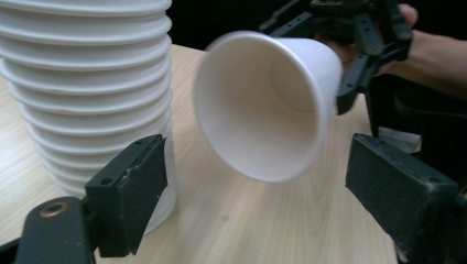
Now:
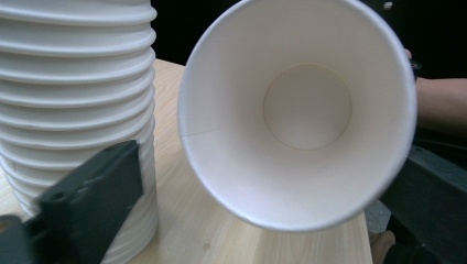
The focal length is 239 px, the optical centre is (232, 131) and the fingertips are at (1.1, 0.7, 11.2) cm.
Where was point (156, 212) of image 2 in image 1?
[176, 187]
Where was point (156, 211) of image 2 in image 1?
[176, 186]
